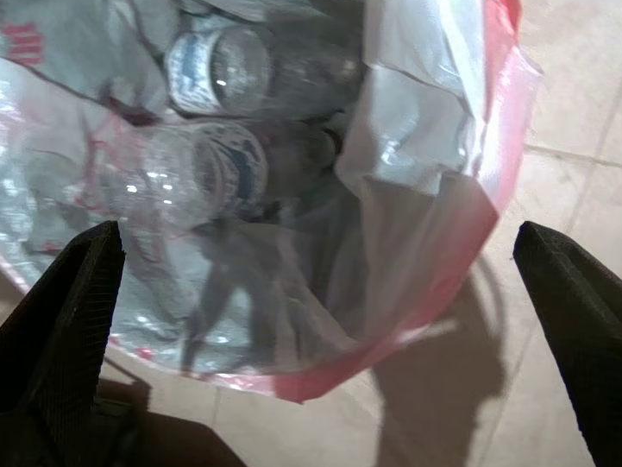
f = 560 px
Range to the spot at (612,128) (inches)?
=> 20.2in.
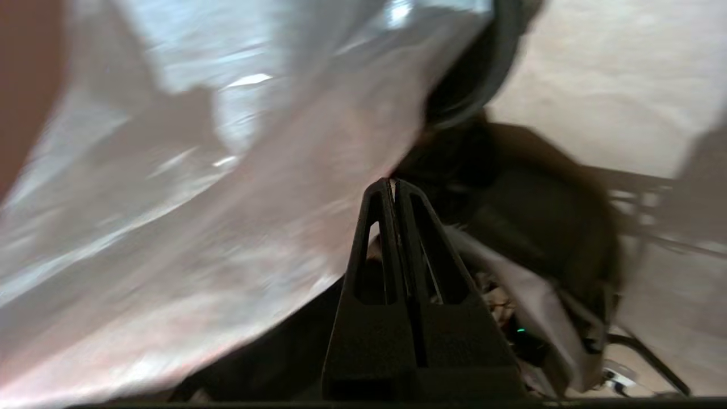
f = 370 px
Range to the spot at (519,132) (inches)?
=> 26.5in.
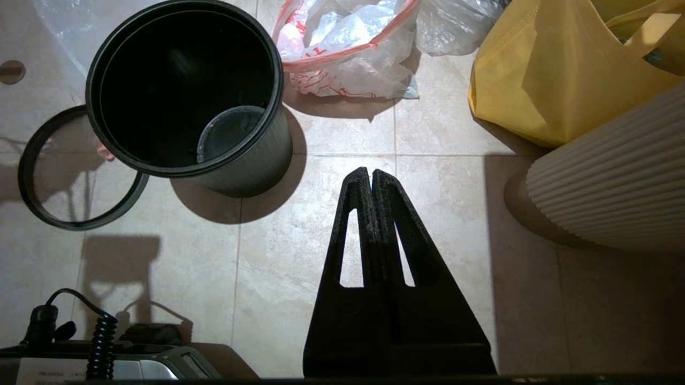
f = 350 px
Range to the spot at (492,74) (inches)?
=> 24.8in.
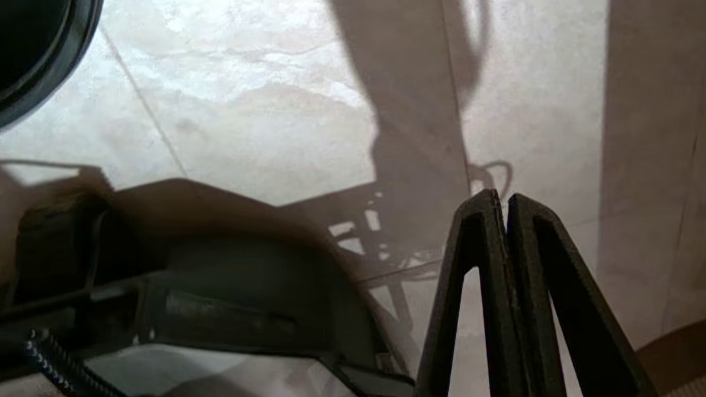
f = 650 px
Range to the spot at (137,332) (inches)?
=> 21.0in.
